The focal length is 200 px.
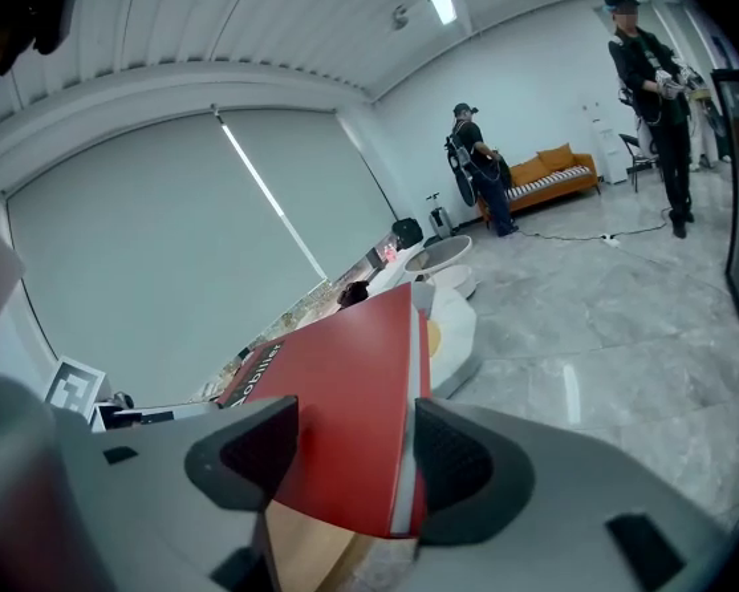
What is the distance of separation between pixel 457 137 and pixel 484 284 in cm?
166.3

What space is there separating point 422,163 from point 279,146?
7.970 ft

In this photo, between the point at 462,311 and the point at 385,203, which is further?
the point at 385,203

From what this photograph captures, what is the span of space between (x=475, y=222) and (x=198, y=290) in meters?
3.817

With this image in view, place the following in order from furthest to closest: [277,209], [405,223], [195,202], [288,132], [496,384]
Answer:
[405,223] > [288,132] > [277,209] > [195,202] > [496,384]

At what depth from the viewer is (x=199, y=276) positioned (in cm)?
94.4

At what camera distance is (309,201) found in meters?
1.654

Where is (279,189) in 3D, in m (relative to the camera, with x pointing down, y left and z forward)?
(-0.889, 0.730, 1.442)

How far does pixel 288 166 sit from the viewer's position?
5.063ft

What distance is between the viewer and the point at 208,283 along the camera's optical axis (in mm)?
979

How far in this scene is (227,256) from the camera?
3.563ft

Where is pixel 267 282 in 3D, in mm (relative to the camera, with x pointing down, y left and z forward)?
(-99, 695, 1260)

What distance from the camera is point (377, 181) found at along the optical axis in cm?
261.2

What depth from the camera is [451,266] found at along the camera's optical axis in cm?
184.4

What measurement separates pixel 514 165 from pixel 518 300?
2.554 metres

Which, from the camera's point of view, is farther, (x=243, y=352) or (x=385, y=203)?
(x=385, y=203)

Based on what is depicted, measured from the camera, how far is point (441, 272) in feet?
6.031

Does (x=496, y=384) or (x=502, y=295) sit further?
(x=502, y=295)

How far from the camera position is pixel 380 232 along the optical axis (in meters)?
2.374

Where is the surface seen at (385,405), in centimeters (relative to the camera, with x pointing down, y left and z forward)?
(5.5, -0.9, 9.3)

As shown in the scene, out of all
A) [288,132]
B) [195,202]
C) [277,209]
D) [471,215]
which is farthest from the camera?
[471,215]

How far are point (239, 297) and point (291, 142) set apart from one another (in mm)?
1617

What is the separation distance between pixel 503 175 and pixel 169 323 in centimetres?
334.5
